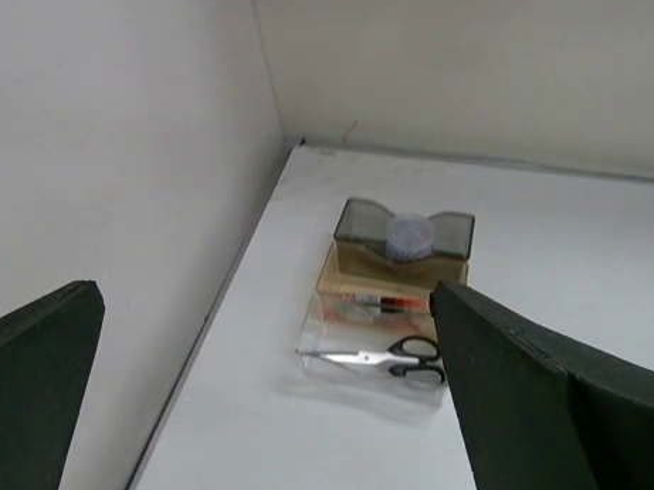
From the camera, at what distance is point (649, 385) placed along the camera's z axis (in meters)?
0.080

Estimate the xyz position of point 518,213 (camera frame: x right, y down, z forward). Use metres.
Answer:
(0.261, -0.044, 0.779)

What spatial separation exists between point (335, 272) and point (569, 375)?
628 mm

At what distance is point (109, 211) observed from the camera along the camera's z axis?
1.699 feet

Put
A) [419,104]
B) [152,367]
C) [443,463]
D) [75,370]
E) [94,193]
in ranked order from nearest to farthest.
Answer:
1. [75,370]
2. [94,193]
3. [443,463]
4. [152,367]
5. [419,104]

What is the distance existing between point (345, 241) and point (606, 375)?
0.593 metres

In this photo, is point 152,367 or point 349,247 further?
point 349,247

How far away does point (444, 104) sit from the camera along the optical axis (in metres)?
0.819

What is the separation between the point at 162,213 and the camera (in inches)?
24.03

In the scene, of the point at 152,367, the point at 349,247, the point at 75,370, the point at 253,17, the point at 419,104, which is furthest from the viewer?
the point at 419,104

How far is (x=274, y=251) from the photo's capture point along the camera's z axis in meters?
0.760

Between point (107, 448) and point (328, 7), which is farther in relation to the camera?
point (328, 7)

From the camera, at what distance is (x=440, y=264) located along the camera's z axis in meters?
0.661

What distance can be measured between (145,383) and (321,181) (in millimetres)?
395

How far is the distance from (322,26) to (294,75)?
3.95 inches

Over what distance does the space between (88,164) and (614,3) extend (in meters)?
0.613

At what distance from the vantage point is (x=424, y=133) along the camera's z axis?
868 millimetres

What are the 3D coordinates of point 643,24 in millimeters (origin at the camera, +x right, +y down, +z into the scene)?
(372, -260, 668)

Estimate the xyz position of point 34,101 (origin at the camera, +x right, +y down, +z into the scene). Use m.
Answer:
(-0.224, -0.110, 0.406)

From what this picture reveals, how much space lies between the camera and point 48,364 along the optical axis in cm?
11.5

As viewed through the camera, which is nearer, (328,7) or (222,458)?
(222,458)

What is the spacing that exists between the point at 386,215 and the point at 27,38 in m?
0.465

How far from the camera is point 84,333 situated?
0.443 ft
